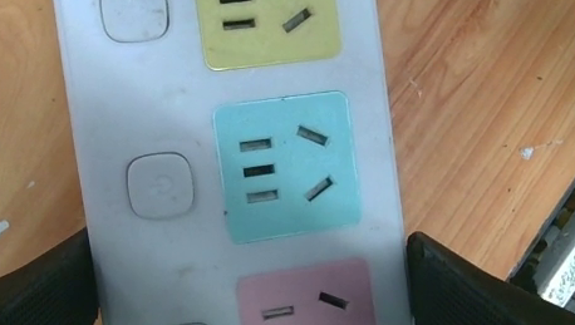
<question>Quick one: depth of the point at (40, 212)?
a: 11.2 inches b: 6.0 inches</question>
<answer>b: 6.0 inches</answer>
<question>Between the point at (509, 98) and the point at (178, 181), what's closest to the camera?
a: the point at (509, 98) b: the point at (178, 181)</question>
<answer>b: the point at (178, 181)</answer>
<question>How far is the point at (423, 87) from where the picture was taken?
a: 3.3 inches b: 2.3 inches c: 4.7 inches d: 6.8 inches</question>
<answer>d: 6.8 inches</answer>
